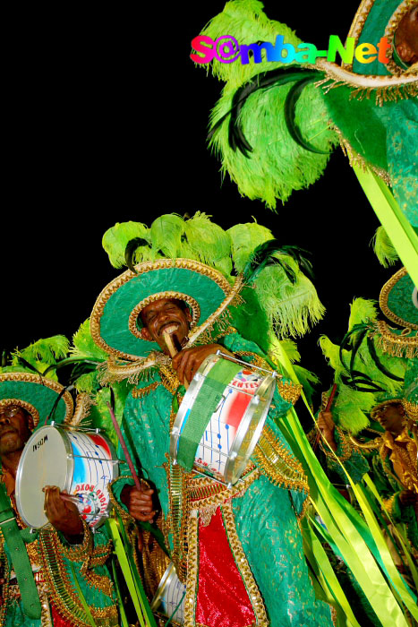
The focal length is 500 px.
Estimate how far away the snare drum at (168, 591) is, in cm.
283.2
